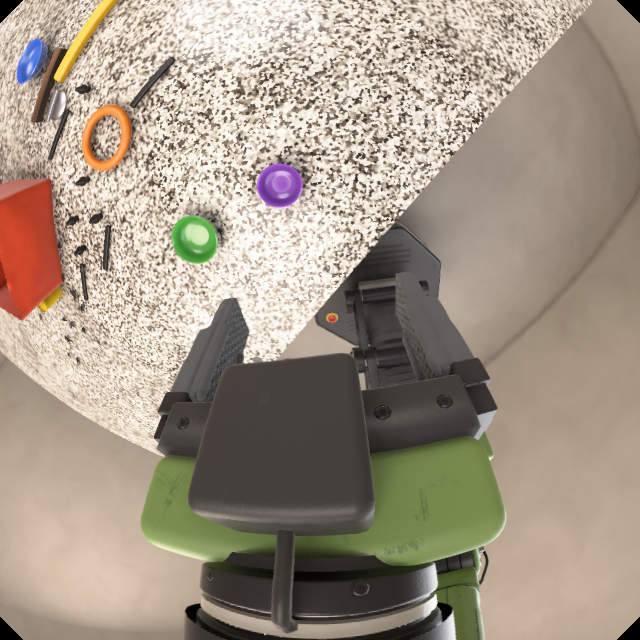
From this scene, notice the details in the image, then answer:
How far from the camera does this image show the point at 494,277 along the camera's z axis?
1.211m

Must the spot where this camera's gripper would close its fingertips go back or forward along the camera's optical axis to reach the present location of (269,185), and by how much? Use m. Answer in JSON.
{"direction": "forward", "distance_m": 0.141}

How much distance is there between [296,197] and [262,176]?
0.050m

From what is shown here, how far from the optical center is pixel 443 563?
0.255 m

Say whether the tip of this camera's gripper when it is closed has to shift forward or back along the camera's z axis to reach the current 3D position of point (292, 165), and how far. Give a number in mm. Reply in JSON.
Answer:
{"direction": "forward", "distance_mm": 133}

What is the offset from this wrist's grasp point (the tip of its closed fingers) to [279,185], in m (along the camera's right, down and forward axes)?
(-0.050, -0.161, 0.143)

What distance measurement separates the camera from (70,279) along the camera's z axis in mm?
371

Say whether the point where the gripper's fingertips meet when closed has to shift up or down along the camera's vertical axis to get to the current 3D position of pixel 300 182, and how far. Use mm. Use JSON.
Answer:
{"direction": "up", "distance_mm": 154}

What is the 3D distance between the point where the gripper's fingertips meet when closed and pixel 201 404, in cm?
9.7

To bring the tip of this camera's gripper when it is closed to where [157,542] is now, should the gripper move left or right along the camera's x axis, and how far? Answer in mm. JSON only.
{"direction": "left", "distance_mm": 41}

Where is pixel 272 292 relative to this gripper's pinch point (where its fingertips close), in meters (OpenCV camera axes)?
(-0.073, -0.033, 0.248)

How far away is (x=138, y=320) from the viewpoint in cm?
43.7

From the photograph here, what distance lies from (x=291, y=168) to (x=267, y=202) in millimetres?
52

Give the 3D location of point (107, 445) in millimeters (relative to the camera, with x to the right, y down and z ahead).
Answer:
(-1701, 1004, 1448)

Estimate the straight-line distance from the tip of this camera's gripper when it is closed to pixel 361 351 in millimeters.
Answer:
433

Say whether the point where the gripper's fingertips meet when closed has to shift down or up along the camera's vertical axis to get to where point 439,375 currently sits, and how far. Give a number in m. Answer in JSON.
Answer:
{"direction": "down", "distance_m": 0.030}

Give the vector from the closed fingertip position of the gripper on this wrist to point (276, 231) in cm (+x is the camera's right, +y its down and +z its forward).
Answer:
(-5.9, -11.3, 18.8)

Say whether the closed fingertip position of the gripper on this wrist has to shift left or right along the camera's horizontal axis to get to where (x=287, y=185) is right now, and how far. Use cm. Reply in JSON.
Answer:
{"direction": "left", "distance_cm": 4.0}

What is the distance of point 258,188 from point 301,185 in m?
0.053

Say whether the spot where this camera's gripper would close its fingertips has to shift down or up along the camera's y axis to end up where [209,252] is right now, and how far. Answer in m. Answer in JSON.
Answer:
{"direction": "up", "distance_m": 0.087}
